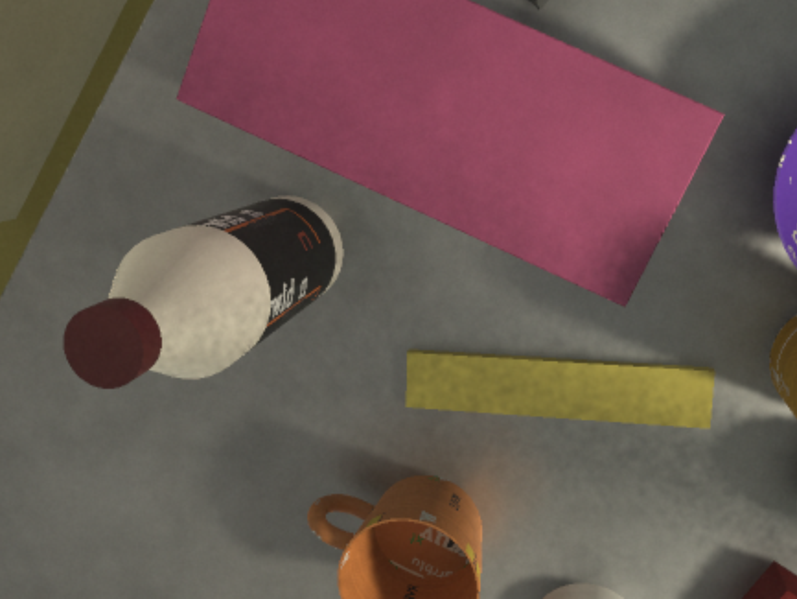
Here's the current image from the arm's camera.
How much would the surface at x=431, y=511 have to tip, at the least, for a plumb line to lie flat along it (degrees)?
About 5 deg
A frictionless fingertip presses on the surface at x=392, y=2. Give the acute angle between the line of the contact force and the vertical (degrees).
About 0 deg
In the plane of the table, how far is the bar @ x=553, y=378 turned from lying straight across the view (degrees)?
About 0 deg
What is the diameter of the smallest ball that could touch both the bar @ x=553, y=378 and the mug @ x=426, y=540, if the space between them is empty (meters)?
About 0.044m
